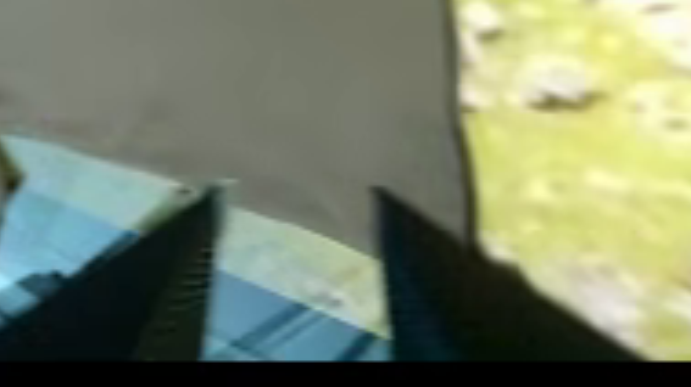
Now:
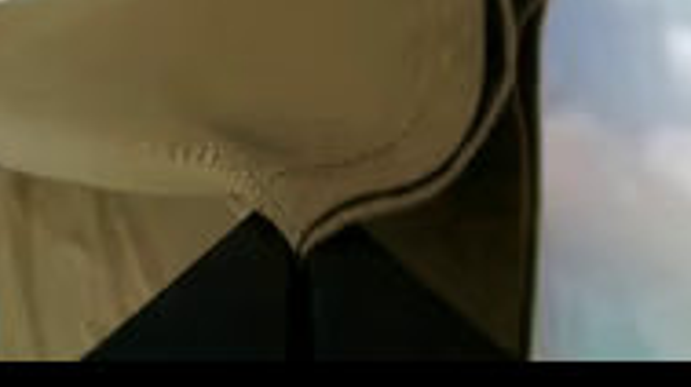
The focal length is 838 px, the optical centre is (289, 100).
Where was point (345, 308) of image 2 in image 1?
on the gripper
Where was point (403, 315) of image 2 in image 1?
on the gripper
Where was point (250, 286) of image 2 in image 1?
on the gripper
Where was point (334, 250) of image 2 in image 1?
on the gripper
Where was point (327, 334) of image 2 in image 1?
on the gripper
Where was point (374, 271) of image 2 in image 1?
on the gripper
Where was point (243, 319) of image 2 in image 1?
on the gripper
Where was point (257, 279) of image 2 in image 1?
on the gripper
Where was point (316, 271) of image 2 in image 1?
on the gripper
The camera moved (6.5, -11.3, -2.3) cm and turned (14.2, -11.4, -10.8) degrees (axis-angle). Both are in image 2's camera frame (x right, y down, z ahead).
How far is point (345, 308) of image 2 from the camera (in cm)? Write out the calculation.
In image 1: it moves with the camera, so can't triangulate
Depth by eye ~ 13.6 cm
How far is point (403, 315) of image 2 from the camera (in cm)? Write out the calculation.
In image 1: it moves with the camera, so can't triangulate
Depth by eye ~ 13.1 cm
